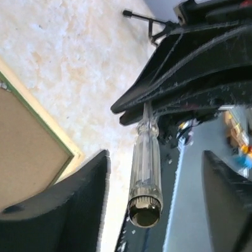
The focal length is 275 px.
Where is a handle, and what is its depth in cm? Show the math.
Position in the image: (146, 166)
Endpoints: (132, 166), (160, 166)
Size in the image = 160 - 132 = 28 px
Actual size ~ 1.5 cm
Depth = focal length * actual size / size in the image = 275 * 1.5 / 28 = 14.7 cm
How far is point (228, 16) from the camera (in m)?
0.165
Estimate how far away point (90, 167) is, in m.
0.117
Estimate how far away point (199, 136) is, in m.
0.819
